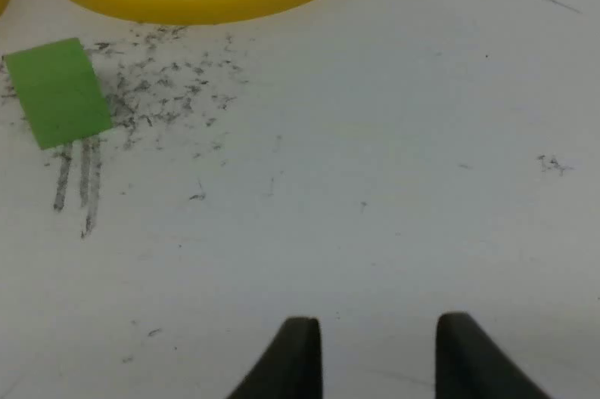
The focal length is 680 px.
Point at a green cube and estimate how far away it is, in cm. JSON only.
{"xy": [50, 69], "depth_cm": 32.6}
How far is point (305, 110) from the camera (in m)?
0.359
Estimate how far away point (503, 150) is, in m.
0.335
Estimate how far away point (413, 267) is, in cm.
28.2
